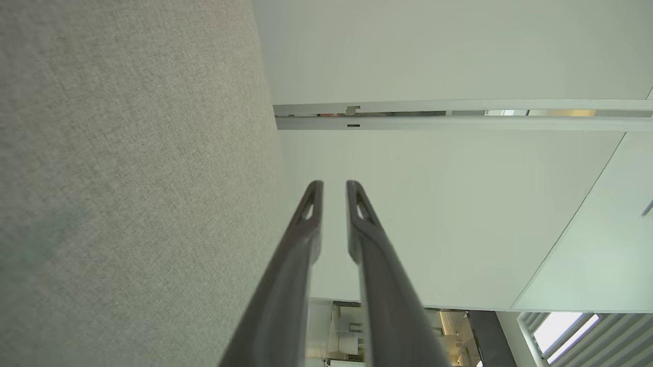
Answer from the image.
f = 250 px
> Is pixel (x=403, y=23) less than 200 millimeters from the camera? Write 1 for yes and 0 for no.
0
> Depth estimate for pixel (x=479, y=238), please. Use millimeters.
903 millimeters
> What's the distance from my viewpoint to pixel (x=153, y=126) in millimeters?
161 millimeters
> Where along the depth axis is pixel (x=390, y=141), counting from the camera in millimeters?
726 millimeters
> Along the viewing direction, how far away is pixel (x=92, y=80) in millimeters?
122 millimeters
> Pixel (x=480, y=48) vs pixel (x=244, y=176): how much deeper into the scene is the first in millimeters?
269 millimeters
